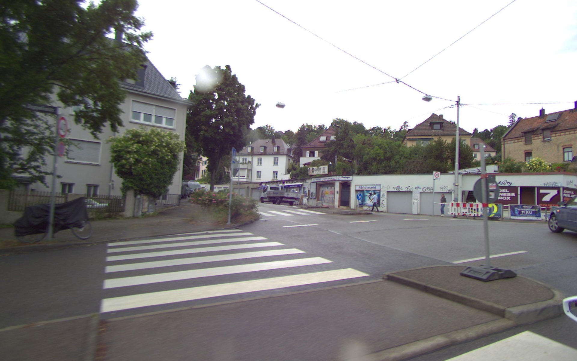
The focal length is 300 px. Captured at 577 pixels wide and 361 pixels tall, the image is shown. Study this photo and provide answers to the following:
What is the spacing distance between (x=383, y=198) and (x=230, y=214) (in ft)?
65.9

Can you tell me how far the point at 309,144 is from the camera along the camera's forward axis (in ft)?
180

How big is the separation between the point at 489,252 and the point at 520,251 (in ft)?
2.52

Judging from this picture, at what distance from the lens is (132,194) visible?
52.1 ft

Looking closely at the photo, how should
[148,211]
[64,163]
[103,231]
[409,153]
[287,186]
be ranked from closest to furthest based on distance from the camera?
[103,231] < [148,211] < [64,163] < [409,153] < [287,186]

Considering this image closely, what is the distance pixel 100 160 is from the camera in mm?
20512

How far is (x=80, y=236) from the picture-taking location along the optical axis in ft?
27.8

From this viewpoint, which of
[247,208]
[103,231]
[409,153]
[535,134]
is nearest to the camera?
[103,231]

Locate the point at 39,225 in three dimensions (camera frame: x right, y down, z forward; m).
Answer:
(-6.82, 1.11, 8.04)

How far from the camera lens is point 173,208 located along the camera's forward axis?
2004 centimetres

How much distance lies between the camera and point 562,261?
5888 millimetres

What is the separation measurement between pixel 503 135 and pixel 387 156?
2624cm

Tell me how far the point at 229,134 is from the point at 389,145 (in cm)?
1891

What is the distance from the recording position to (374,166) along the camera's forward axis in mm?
34198

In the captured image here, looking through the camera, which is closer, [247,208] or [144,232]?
[144,232]

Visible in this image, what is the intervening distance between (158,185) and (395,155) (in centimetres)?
2595

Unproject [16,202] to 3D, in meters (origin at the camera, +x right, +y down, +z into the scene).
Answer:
(-11.08, 0.77, 11.94)

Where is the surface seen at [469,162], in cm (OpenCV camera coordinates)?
(1838, -203, 3045)

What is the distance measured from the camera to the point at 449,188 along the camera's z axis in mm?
25229

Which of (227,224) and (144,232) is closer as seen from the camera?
(144,232)

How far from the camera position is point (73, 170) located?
19.7m

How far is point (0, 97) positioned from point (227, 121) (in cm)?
1987

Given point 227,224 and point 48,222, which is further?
point 227,224
